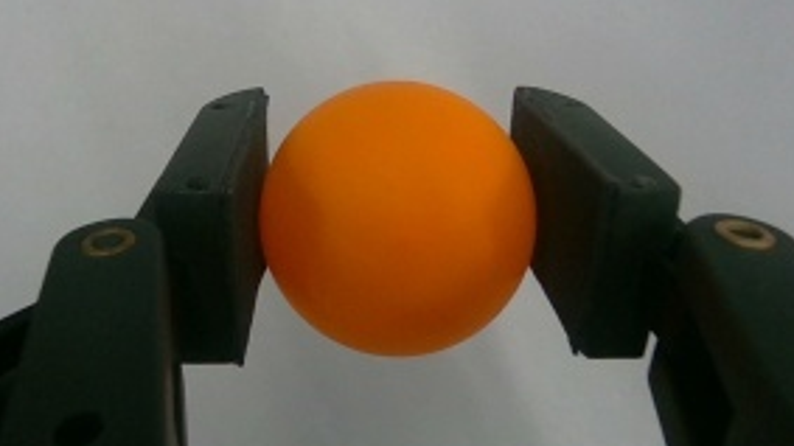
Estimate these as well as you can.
**Question:** Camera-to-orange ball range in inches?
**Answer:** roughly 3.5 in

**Question:** Can the hand, opened 3 in, get around the orange ball?
**Answer:** yes

